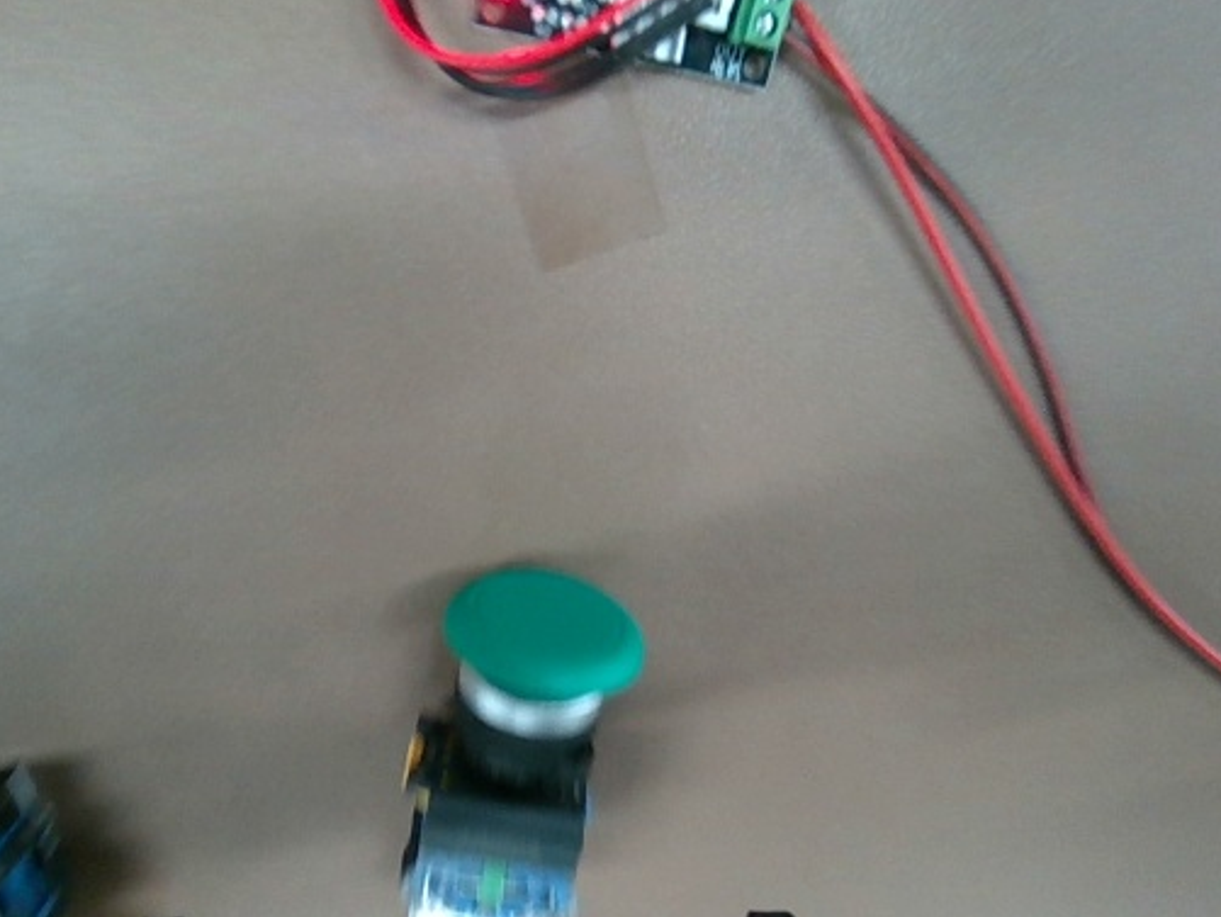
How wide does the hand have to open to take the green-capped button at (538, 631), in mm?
Maybe 38 mm.
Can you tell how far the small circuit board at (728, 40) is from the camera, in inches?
Maybe 5.9 in.
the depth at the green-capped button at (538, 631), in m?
0.181 m, roughly.
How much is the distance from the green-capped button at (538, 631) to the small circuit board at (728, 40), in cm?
I get 10.6 cm.
